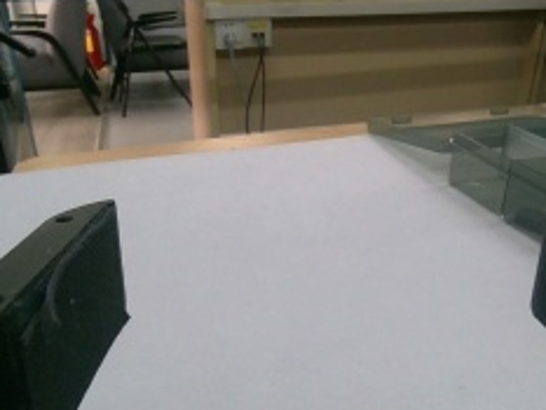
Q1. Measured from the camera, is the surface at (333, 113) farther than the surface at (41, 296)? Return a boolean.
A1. true

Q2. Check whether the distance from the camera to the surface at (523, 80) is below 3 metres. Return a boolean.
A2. true

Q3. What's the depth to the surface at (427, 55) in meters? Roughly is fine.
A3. 1.6

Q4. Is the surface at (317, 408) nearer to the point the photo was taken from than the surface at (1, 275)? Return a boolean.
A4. false

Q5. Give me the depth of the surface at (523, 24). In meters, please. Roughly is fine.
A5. 1.6

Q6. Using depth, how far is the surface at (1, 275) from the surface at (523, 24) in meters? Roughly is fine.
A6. 1.9

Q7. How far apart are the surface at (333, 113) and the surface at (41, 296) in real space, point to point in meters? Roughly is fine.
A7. 1.6

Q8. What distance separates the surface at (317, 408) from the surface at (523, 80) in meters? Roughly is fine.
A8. 1.8

